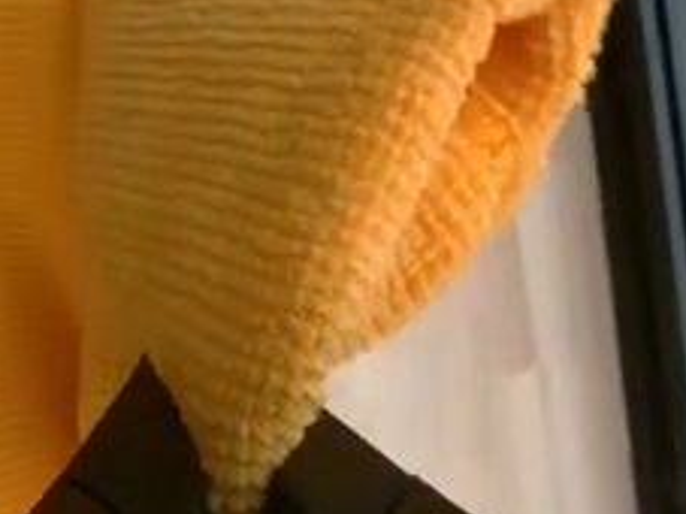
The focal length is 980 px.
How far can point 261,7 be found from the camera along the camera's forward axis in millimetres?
93

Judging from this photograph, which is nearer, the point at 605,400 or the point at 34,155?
the point at 34,155

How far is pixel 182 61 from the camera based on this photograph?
0.318ft

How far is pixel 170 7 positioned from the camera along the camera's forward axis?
0.333ft

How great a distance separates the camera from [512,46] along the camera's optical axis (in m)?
0.11

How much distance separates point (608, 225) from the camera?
1.006ft

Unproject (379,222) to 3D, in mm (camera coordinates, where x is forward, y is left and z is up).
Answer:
(82, -3, 3)

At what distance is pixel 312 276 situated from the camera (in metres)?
0.08

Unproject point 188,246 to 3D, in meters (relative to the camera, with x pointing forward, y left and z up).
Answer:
(0.091, 0.015, 0.001)

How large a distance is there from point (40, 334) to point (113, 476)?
0.07m

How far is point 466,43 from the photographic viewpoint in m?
0.09

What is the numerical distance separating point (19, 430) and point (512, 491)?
0.536 ft

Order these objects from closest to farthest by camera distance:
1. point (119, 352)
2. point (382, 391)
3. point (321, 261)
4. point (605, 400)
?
1. point (321, 261)
2. point (119, 352)
3. point (382, 391)
4. point (605, 400)

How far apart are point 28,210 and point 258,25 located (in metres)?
0.06

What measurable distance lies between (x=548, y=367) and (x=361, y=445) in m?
0.21

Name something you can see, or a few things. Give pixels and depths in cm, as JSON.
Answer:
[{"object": "orange towel", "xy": [231, 418], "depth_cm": 8.4}]

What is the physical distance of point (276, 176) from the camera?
84mm

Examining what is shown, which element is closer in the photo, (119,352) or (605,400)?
(119,352)
